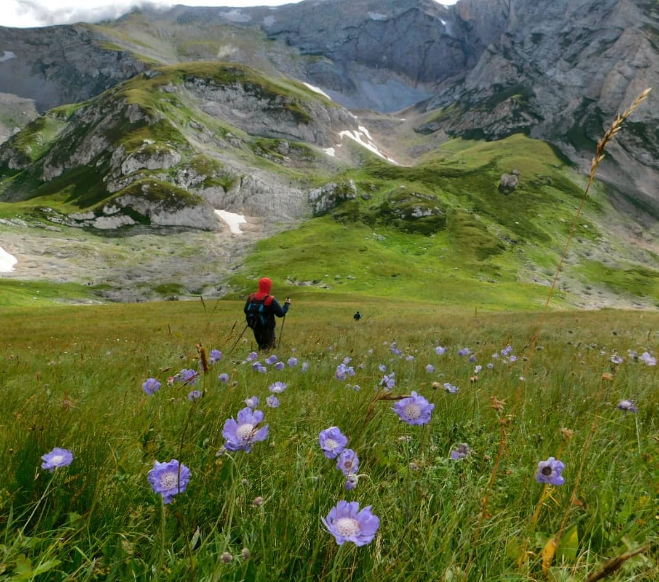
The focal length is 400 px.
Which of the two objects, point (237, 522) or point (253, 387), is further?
point (253, 387)

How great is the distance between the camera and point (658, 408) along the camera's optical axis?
4.37m

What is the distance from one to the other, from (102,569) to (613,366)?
6241mm

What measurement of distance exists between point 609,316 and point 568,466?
30.0 metres

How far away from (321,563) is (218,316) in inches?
1531

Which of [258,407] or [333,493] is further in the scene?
[258,407]

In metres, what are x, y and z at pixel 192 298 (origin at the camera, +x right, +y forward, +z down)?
(-25.88, 74.69, 1.51)

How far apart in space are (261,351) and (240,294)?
66.1 meters

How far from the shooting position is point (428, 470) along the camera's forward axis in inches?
104

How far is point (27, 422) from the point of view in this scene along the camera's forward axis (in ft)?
7.97

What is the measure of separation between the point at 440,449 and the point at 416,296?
2879 inches

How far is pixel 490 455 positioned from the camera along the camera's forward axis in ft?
10.7

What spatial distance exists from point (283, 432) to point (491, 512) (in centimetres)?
168

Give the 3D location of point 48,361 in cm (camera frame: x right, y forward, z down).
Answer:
(-611, 861, 154)

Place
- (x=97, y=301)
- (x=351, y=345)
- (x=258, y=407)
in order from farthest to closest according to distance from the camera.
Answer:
(x=97, y=301) > (x=351, y=345) > (x=258, y=407)

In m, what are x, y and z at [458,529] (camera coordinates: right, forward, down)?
(0.66, 2.01, 1.21)

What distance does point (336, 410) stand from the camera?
3689 millimetres

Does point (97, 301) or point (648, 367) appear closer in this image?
point (648, 367)

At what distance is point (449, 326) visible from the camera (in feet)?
64.7

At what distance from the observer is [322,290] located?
77.1m

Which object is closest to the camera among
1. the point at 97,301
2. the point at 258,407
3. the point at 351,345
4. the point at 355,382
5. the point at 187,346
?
the point at 258,407

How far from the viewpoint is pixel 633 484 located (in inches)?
102

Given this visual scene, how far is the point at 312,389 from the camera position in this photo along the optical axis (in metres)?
5.10
